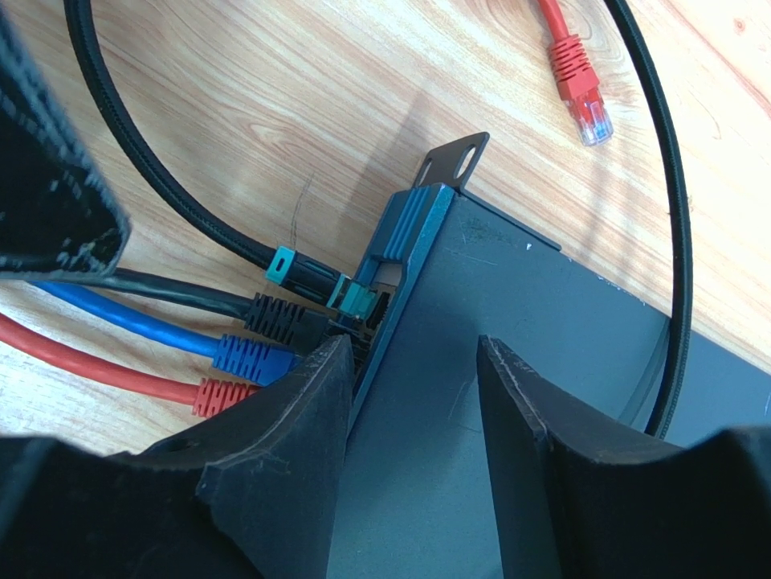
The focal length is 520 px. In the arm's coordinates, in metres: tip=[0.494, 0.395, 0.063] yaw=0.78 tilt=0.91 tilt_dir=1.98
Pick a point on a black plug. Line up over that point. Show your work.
Black plug: pixel (285, 320)
Going straight down, the gripper lands at: (415, 347)
Gap right in the picture ≈ -0.034 m
Gap up in the picture ≈ 0.008 m
Picture right, in the arm's axes = (cos(yaw), sin(yaw)) = (cos(0.78), sin(0.78)) = (0.711, 0.703)
Picture up, in the arm's axes = (-sin(yaw), cos(yaw)) = (-0.703, 0.711)
Move = gap right × picture right + gap up × picture up = -0.034 × (0.711, 0.703) + 0.008 × (-0.703, 0.711) = (-0.030, -0.018) m
Target = tip + move = (0.494, 0.395) + (-0.030, -0.018) = (0.464, 0.377) m
Distance to move = √((-0.030)² + (-0.018)²) = 0.035 m
Lined up already (within 0.02 m)? 0.035 ≥ 0.02, so no
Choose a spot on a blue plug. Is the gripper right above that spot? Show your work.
Blue plug: pixel (242, 358)
Going straight down, the gripper lands at: (415, 347)
Gap right in the picture ≈ -0.045 m
Gap up in the picture ≈ -0.004 m
Picture right, in the arm's axes = (cos(yaw), sin(yaw)) = (cos(0.78), sin(0.78)) = (0.711, 0.703)
Picture up, in the arm's axes = (-sin(yaw), cos(yaw)) = (-0.703, 0.711)
Move = gap right × picture right + gap up × picture up = -0.045 × (0.711, 0.703) + (-0.004) × (-0.703, 0.711) = (-0.029, -0.034) m
Target = tip + move = (0.494, 0.395) + (-0.029, -0.034) = (0.465, 0.361) m
Distance to move = √((-0.029)² + (-0.034)²) = 0.045 m
Lined up (within 0.02 m)? 0.045 ≥ 0.02, so no
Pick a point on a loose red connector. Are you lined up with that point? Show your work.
Loose red connector: pixel (580, 96)
Going straight down, the gripper lands at: (415, 347)
Gap right in the picture ≈ 0.084 m
Gap up in the picture ≈ 0.089 m
Picture right, in the arm's axes = (cos(yaw), sin(yaw)) = (cos(0.78), sin(0.78)) = (0.711, 0.703)
Picture up, in the arm's axes = (-sin(yaw), cos(yaw)) = (-0.703, 0.711)
Move = gap right × picture right + gap up × picture up = 0.084 × (0.711, 0.703) + 0.089 × (-0.703, 0.711) = (-0.003, 0.122) m
Target = tip + move = (0.494, 0.395) + (-0.003, 0.122) = (0.491, 0.517) m
Distance to move = √((-0.003)² + 0.122²) = 0.122 m
Lined up (within 0.02 m)? 0.122 ≥ 0.02, so no
